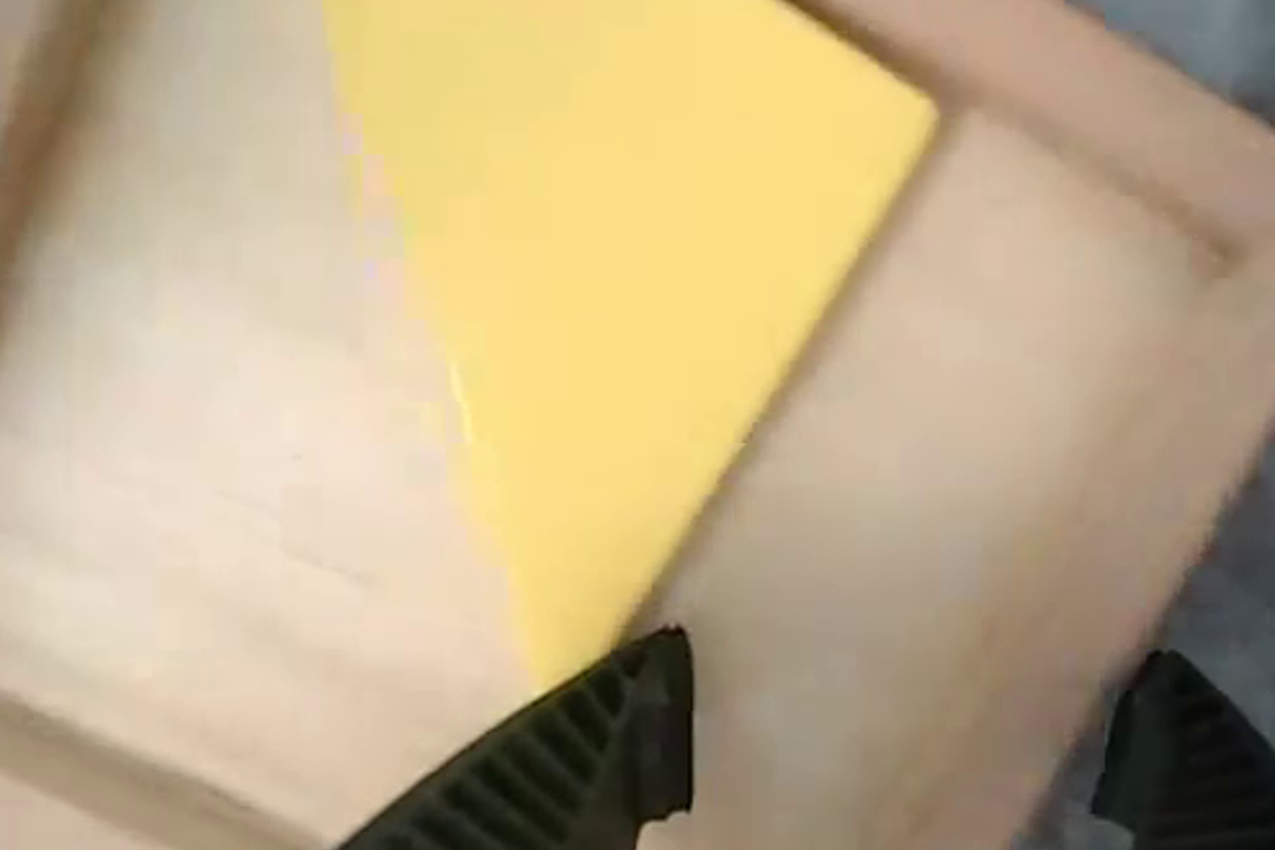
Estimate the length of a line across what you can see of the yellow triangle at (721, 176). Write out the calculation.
Real size: about 5.3 cm
Opposite edges: (415, 276), (932, 109)
Size in the image = sqrt((932 - 415)^2 + (276 - 109)^2) = 543 px
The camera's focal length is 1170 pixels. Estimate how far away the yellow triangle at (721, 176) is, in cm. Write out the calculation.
Distance = focal length * real size / size in the image = 1170 * 5.3 / 543 = 11.4 cm
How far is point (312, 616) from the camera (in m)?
0.127
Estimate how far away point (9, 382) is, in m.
0.122
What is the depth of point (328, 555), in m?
0.126
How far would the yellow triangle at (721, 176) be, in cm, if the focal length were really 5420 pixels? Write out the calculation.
Distance = focal length * real size / size in the image = 5420 * 5.3 / 543 = 52.9 cm
